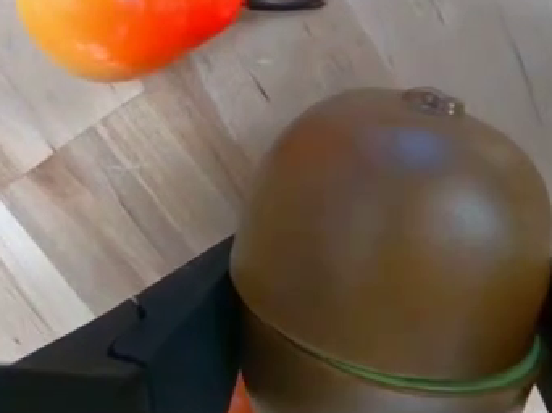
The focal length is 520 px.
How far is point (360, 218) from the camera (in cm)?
7.2
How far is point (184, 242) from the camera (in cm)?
11.7
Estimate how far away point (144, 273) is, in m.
0.119
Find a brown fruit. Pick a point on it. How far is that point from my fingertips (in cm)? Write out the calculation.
Where the fingertips would meet: at (387, 248), depth ~ 10.9 cm
Brown fruit: at (393, 265), depth ~ 7.1 cm
Forward = object depth - fingertip depth = 7.1 - 10.9 = -3.8 cm
Right of the fingertips ~ -0.3 cm
Down from the fingertips ~ -0.4 cm
Distance = sqrt(forward**2 + right**2 + down**2) = sqrt((-3.8)**2 + (-0.3)**2 + (-0.4)**2) = 3.8 cm
